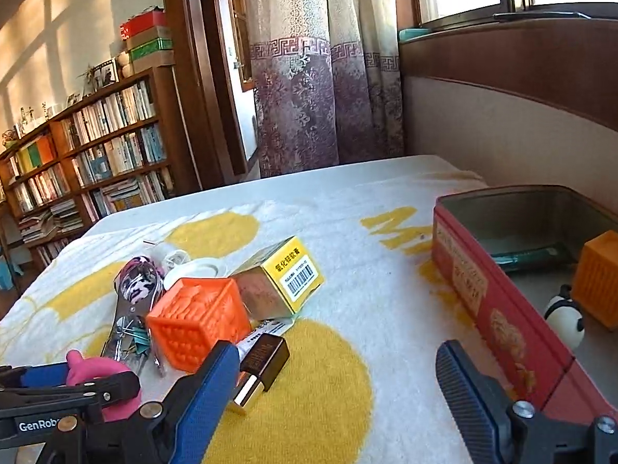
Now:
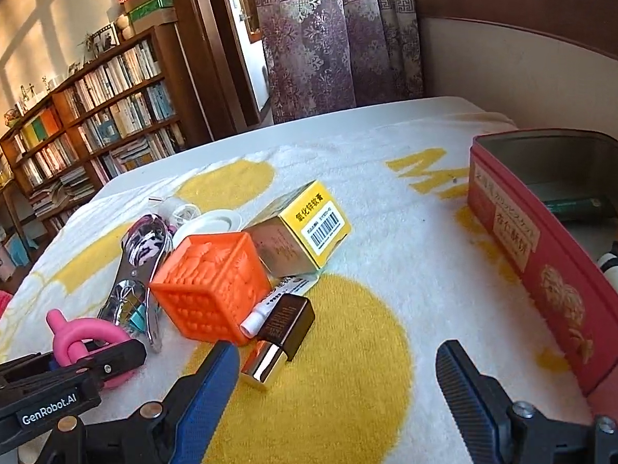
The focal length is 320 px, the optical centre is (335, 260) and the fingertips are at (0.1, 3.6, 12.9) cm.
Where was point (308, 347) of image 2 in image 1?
[282, 380]
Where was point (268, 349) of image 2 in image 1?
[248, 379]
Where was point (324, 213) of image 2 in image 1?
[300, 265]
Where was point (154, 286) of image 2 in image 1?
[150, 319]
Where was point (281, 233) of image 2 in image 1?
[263, 281]
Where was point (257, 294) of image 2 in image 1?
[239, 333]
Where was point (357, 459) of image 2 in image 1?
out of view
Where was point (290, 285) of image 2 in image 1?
[268, 327]
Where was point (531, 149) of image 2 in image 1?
[493, 205]
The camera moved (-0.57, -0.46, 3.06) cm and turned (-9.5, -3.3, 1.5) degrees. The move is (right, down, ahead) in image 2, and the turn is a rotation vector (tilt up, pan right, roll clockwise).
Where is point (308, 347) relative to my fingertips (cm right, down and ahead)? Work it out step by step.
Same point in image 1: (282, 380)
Lens distortion: too large to triangulate
Depth: about 18.0 cm
Right of the camera = (x - centre x) * depth / focal length = (308 - 335) * 18.0 / 320 = -1.5 cm
Down from the camera = (y - centre y) * depth / focal length = (347 - 260) * 18.0 / 320 = 4.9 cm
Offset = (right, down, depth) - fingertips = (-1.5, 4.9, 18.0) - (0.1, 3.6, 12.9) = (-1.6, 1.3, 5.1) cm
If I closed now, would that point be between the fingertips? no
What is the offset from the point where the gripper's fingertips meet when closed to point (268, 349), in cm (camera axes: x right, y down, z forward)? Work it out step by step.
Same point in image 1: (248, 379)
Lens distortion: too large to triangulate
Depth: about 16.4 cm
Right of the camera: about -3.6 cm
Down from the camera: about 4.8 cm
Offset = (right, down, depth) - fingertips = (-3.6, 4.8, 16.4) - (0.1, 3.6, 12.9) = (-3.7, 1.2, 3.5) cm
If I closed now, would that point be between the fingertips? no
